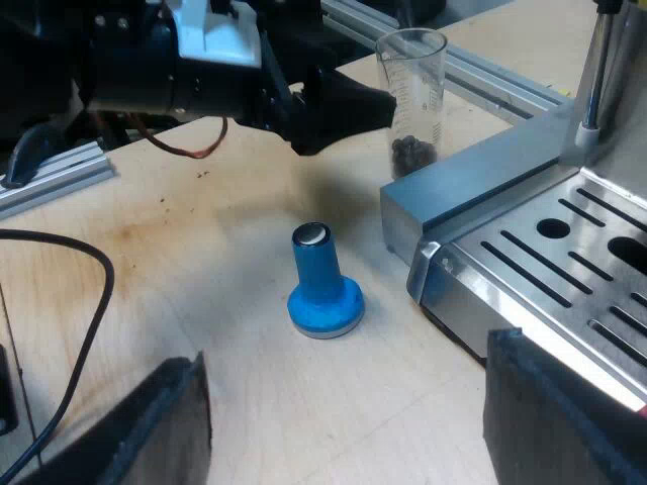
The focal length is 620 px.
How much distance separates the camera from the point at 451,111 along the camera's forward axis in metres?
0.592

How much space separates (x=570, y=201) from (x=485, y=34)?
0.387 meters

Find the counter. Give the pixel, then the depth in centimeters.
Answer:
(182, 303), 44.1 centimeters

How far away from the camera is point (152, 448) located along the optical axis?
0.085 meters

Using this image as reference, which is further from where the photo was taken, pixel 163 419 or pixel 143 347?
pixel 143 347

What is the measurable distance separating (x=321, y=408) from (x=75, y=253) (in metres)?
0.260

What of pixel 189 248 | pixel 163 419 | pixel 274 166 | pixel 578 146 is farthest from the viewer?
pixel 274 166

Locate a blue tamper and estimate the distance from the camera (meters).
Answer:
(324, 288), 0.387 meters

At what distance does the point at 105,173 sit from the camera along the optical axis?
0.575m

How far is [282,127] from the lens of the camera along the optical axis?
0.364 meters

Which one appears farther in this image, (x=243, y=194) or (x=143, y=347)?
(x=243, y=194)

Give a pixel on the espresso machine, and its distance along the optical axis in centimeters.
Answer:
[526, 217], 38.0 centimeters

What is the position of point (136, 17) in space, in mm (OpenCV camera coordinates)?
(-103, -125, 328)

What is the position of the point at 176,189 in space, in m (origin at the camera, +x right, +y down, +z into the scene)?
(-0.139, -0.057, 0.551)

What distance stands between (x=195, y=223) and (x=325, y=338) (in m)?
0.175

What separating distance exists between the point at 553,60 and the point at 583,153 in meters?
0.288

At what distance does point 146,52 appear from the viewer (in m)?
0.337

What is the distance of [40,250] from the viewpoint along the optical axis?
507 millimetres

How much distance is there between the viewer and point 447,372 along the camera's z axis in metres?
0.369

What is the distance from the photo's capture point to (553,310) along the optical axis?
0.324m
